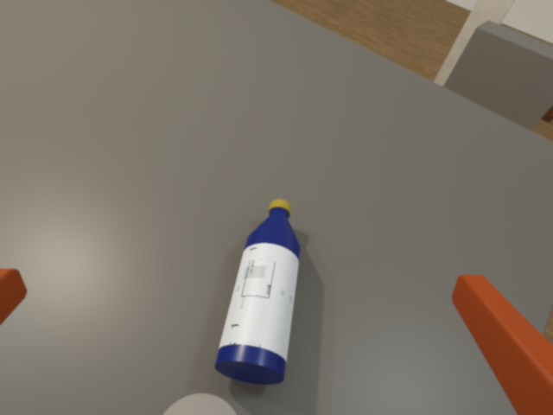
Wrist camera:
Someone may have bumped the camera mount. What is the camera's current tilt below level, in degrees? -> 49°
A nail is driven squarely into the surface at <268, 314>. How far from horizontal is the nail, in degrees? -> 79°
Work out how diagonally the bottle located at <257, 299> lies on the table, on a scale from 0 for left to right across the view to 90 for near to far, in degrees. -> 81°
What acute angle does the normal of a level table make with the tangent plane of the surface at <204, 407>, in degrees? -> 90°
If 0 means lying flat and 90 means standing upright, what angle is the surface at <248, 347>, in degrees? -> 10°
